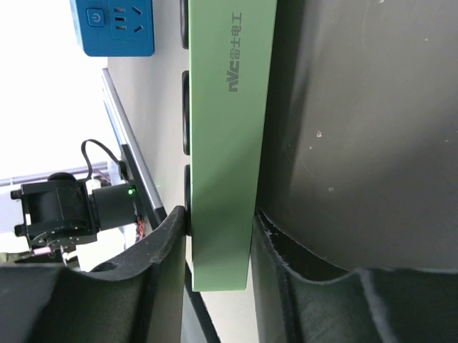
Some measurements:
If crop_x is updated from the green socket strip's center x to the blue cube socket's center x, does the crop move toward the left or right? left
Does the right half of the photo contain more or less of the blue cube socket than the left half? less
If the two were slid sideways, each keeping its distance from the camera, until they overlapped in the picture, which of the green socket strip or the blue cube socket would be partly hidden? the blue cube socket
